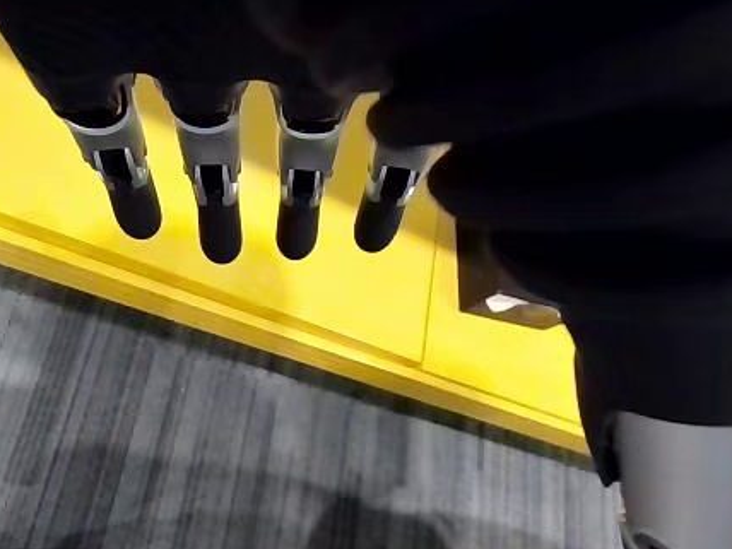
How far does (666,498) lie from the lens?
0.112 metres

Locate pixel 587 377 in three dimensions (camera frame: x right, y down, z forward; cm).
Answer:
(3.9, 1.9, 9.5)

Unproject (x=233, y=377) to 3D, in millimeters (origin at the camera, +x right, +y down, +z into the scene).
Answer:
(-153, 118, 573)

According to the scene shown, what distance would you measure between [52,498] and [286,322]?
298 millimetres

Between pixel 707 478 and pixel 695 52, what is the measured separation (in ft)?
0.271

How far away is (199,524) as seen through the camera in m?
0.501

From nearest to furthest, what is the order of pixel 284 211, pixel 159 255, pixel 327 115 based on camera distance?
pixel 327 115 → pixel 284 211 → pixel 159 255

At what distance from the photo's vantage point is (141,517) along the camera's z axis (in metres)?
0.480

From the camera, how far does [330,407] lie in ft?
2.006

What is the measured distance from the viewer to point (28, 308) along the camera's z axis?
19.86 inches

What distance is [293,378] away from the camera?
1.983ft

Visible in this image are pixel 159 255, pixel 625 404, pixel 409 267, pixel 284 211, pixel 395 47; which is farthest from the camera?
pixel 409 267

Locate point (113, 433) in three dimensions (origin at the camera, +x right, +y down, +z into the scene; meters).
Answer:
(-0.259, 0.162, 0.497)

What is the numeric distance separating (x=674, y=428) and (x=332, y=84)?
7.9cm

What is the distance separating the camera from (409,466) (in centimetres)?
62.8

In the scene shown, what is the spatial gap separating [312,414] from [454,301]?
0.235 metres

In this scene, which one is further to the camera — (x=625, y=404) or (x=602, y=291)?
(x=625, y=404)

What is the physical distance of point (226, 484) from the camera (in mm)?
527

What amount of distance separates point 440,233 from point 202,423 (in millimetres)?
321

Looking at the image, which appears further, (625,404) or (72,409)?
(72,409)

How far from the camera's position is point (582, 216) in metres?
0.064

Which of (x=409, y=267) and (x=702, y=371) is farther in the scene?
(x=409, y=267)

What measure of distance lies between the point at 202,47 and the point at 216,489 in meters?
0.534
